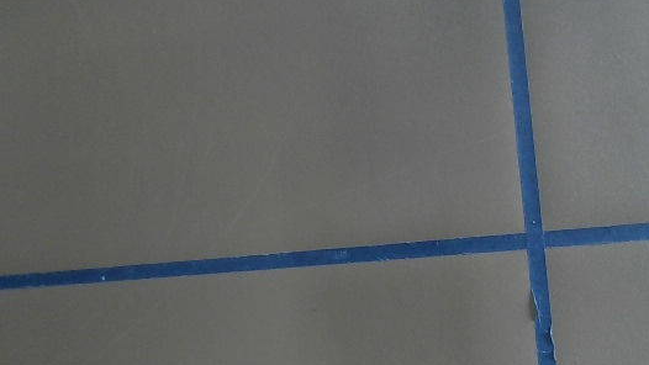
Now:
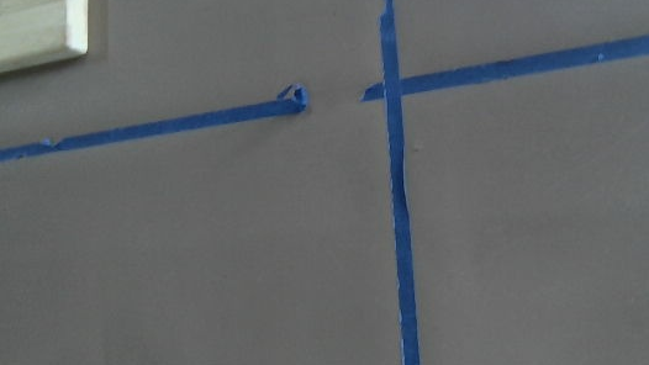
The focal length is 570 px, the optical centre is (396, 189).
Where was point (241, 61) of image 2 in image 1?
out of view
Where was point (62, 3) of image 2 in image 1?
out of view
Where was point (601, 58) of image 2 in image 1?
[103, 279]
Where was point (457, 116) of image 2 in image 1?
[8, 312]
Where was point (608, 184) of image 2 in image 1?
out of view
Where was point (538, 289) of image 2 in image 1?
out of view
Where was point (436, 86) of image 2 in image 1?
out of view
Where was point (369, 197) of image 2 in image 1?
out of view
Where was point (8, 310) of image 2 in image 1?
out of view
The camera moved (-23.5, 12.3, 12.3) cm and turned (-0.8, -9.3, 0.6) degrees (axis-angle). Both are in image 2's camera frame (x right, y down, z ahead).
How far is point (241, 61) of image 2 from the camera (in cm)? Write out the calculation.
Same point in image 1: out of view, so can't triangulate
Estimated depth ≈ 36.4 cm
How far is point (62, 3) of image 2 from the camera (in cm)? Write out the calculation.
Same point in image 1: out of view, so can't triangulate
Estimated depth ≈ 39.9 cm
